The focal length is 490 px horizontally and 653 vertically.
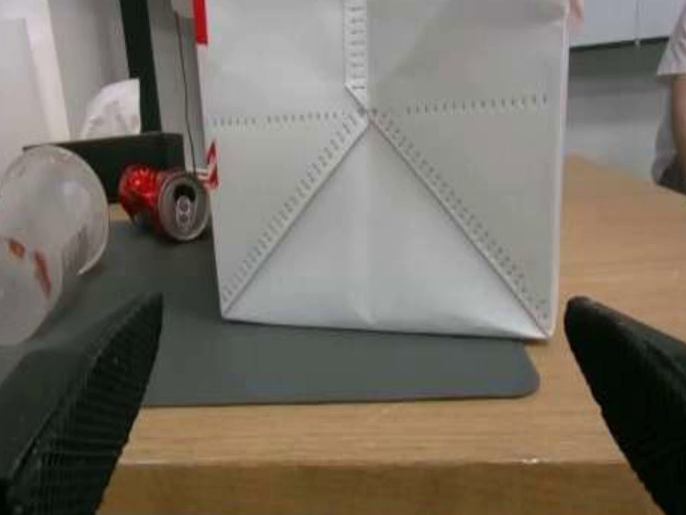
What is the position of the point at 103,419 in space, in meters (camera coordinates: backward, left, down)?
(-0.087, 0.044, 0.022)

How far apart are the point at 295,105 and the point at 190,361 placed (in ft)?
0.391

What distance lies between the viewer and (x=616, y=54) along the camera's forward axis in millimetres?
2704

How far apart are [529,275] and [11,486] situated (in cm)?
23.2

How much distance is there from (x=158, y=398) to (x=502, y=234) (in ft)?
0.588

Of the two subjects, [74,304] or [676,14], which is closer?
[74,304]

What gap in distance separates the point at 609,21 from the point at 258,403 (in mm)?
2667

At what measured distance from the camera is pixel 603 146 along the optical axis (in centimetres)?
281.2

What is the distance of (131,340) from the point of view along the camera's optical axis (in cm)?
9.9

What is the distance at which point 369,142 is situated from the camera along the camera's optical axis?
10.53 inches

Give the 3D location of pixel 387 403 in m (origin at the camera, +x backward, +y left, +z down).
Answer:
(-0.210, -0.019, 0.047)

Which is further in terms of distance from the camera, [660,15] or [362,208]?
[660,15]

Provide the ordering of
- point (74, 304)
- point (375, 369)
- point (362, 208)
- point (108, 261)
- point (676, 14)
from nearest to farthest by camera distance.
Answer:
point (375, 369) < point (362, 208) < point (74, 304) < point (108, 261) < point (676, 14)

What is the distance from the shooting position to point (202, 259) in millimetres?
434

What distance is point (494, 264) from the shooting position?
0.255 meters

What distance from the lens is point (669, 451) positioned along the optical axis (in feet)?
0.290

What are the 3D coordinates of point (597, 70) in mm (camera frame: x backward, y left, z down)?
(-2737, -1377, -759)

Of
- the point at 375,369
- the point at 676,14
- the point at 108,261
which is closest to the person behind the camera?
the point at 375,369

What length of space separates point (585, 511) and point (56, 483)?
0.550 feet

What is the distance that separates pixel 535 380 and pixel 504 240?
0.059 m

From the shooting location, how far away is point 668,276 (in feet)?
0.985

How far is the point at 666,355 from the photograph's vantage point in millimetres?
92

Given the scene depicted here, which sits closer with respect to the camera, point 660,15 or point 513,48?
point 513,48
